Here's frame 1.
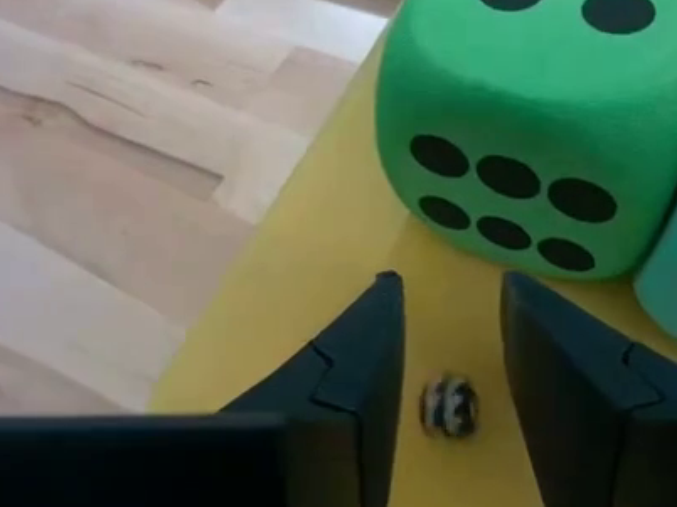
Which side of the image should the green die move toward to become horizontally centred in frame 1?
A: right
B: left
B
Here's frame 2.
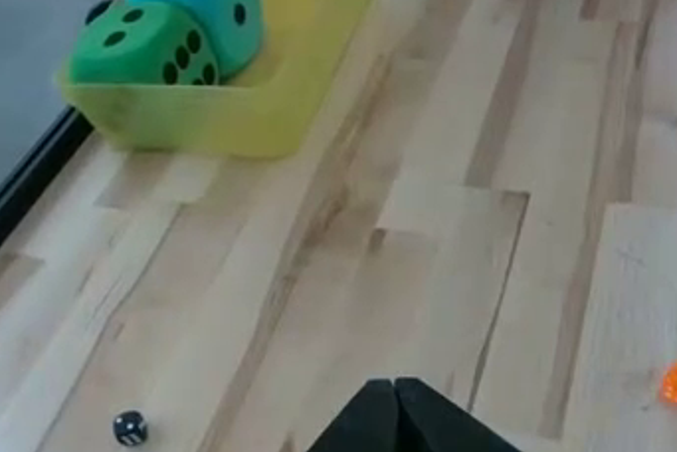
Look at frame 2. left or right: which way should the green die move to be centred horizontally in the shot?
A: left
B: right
B
